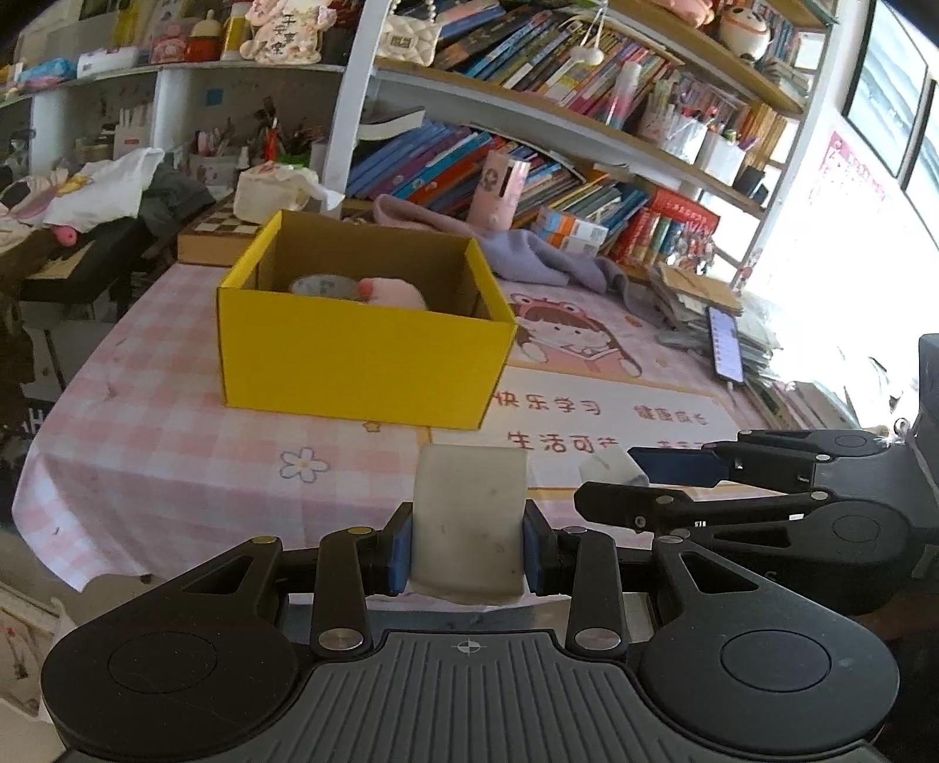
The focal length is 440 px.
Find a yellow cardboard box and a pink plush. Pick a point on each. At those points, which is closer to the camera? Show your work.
Yellow cardboard box: pixel (358, 351), depth ≈ 33.3 cm
Pink plush: pixel (393, 291), depth ≈ 42.9 cm
Comparison: 33.3 < 42.9
Closer to the camera: yellow cardboard box
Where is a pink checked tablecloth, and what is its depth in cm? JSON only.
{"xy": [175, 445], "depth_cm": 29.7}
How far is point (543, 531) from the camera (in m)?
0.108
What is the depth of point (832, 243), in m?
1.160
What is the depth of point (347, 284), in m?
0.488
